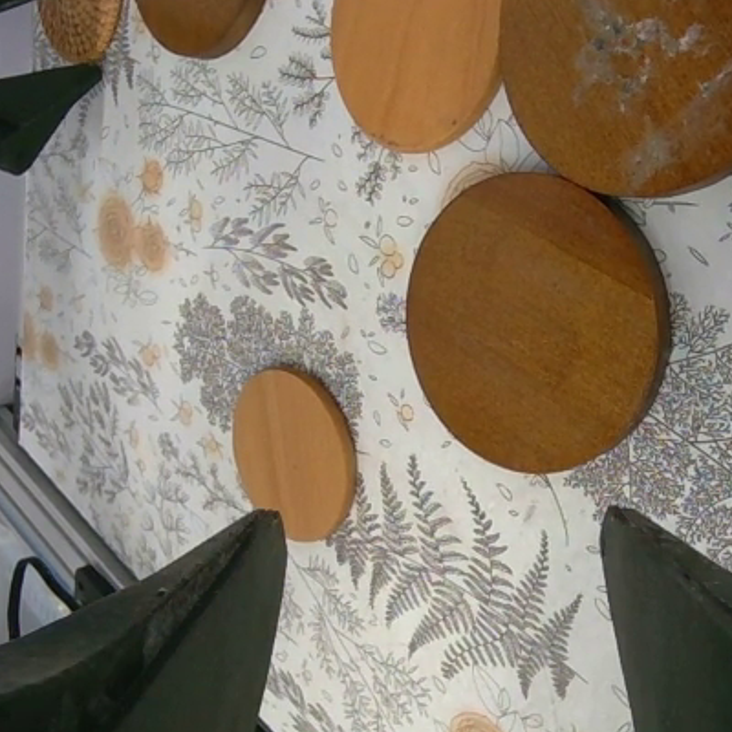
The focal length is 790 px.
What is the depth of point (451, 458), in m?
0.34
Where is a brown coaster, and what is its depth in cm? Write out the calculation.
Position in the image: (538, 310)
Edge pixels: (538, 174), (538, 473)
Span in the image = 473 − 174 = 299 px
Real span ≈ 10.6 cm
Depth = focal length × real span / span in the image = 790 × 10.6 / 299 = 28.0 cm
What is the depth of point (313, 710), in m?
0.44
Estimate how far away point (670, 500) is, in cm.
27.5
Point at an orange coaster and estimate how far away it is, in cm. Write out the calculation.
Position in the image: (291, 427)
Edge pixels: (294, 372), (294, 538)
Span in the image = 538 − 372 = 166 px
Real span ≈ 8.7 cm
Depth = focal length × real span / span in the image = 790 × 8.7 / 166 = 41.4 cm
